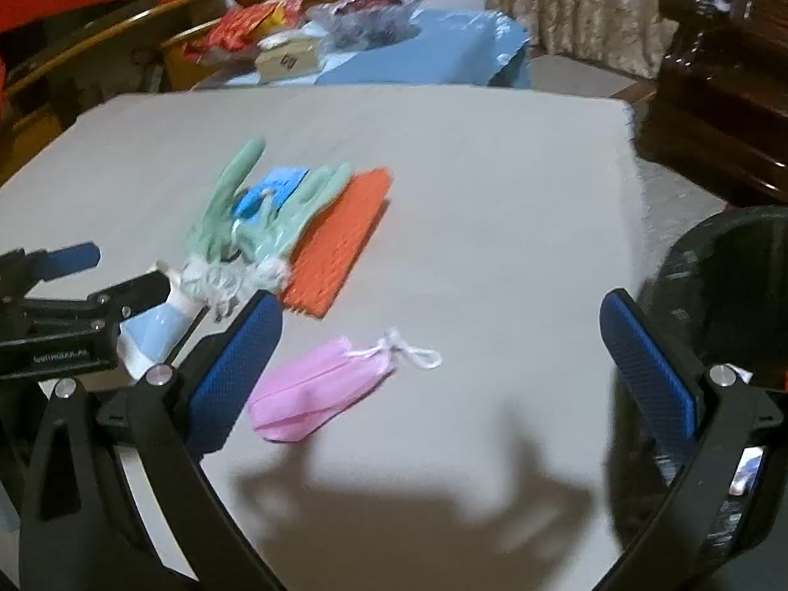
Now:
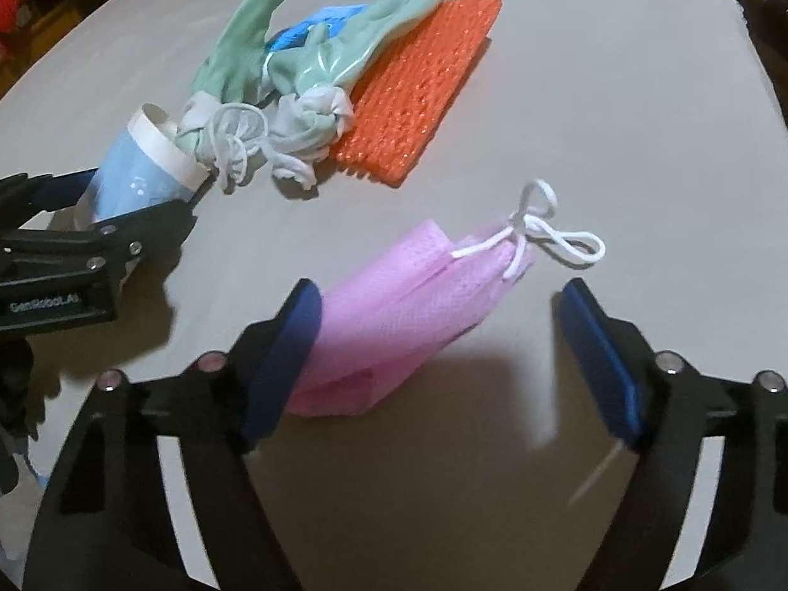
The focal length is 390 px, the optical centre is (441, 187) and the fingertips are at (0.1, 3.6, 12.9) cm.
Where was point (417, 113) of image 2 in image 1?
[331, 271]
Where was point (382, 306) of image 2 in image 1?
[309, 379]
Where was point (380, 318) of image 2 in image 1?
[308, 385]
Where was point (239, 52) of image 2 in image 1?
[216, 225]
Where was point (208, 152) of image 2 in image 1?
[202, 296]
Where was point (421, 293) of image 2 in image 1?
[331, 379]
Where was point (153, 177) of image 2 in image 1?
[170, 313]
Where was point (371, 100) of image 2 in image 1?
[304, 261]
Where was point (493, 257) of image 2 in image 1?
[373, 361]
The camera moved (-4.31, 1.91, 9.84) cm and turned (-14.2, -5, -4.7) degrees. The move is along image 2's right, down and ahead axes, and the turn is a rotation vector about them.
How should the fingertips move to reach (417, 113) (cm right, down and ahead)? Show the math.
Same point in image 1: (331, 271)
Lens distortion: too large to triangulate
Depth by eye ≈ 16.5 cm
Right of the camera = (x - centre x) × depth / focal length = (417 - 441) × 16.5 / 390 = -1.0 cm
Down from the camera = (y - centre y) × depth / focal length = (113 - 187) × 16.5 / 390 = -3.1 cm
Offset = (right, down, depth) - fingertips = (-1.0, -3.1, 16.5) - (0.1, 3.6, 12.9) = (-1.1, -6.7, 3.6) cm
Is that point where the fingertips would close? no
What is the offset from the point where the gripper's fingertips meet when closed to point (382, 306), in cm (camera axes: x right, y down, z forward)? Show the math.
Same point in image 1: (309, 379)
Lens distortion: too large to triangulate
Depth by eye ≈ 11.7 cm
Right of the camera = (x - centre x) × depth / focal length = (382 - 441) × 11.7 / 390 = -1.8 cm
Down from the camera = (y - centre y) × depth / focal length = (306 - 187) × 11.7 / 390 = 3.6 cm
Offset = (right, down, depth) - fingertips = (-1.8, 3.6, 11.7) - (0.1, 3.6, 12.9) = (-1.9, 0.0, -1.2) cm
Is that point where the fingertips would close? yes
